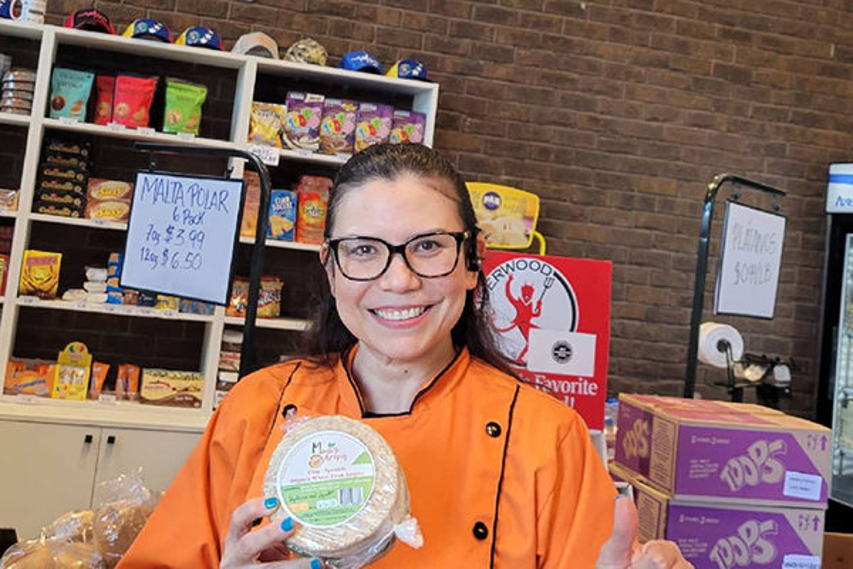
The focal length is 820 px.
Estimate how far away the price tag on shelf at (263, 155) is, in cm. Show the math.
Edge pixels: (248, 150), (280, 154)
Real span ≈ 15.0 cm
Apparent span = sqrt((280 - 248)^2 + (154 - 150)^2) = 32 px
Depth = focal length * real span / apparent span = 820 * 15.0 / 32 = 384.4 cm
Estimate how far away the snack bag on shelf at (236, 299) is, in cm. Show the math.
Edge pixels: (242, 277), (234, 316)
Real span ≈ 19.2 cm
Apparent span = sqrt((242 - 234)^2 + (316 - 277)^2) = 40 px
Depth = focal length * real span / apparent span = 820 * 19.2 / 40 = 393.6 cm
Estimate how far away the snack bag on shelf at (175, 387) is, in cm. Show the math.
Edge pixels: (140, 385), (203, 390)
Real span ≈ 30.1 cm
Apparent span = sqrt((203 - 140)^2 + (390 - 385)^2) = 63 px
Depth = focal length * real span / apparent span = 820 * 30.1 / 63 = 391.8 cm
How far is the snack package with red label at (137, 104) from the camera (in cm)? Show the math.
Edge pixels: (134, 75), (134, 128)
Real span ≈ 24.6 cm
Apparent span = 128 - 75 = 53 px
Depth = focal length * real span / apparent span = 820 * 24.6 / 53 = 380.6 cm
